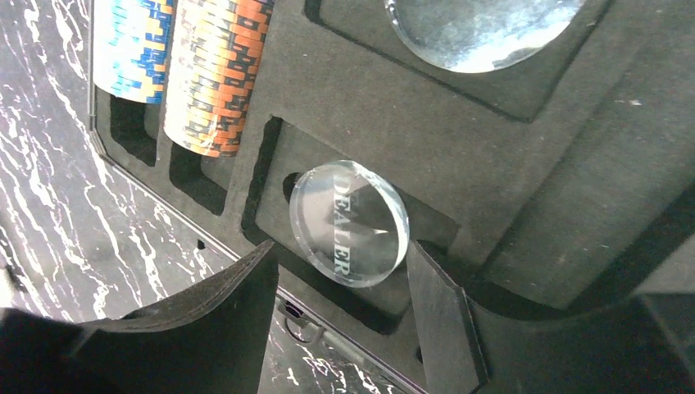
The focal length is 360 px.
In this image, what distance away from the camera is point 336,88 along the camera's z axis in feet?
0.438

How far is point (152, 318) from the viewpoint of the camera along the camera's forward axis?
70mm

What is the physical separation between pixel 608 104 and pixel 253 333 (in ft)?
0.447

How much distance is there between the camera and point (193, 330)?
0.066 metres

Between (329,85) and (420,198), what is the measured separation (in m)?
0.055

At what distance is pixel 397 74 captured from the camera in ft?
0.401

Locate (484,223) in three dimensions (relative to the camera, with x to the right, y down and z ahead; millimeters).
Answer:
(48, 8, 124)

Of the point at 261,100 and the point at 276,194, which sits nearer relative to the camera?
the point at 261,100

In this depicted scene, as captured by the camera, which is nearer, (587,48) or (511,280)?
(587,48)

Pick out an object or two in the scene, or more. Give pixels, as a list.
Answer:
- clear dealer disc (350,222)

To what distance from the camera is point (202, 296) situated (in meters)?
0.087

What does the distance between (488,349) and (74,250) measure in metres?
0.454

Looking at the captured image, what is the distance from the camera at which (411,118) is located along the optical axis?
125 mm

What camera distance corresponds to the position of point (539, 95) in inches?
4.55

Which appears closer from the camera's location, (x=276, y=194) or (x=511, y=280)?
(x=511, y=280)

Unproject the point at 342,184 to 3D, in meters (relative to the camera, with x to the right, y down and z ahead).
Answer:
(-0.002, -0.007, 0.149)

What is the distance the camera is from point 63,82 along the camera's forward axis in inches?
11.63

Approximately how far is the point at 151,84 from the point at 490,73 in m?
0.152
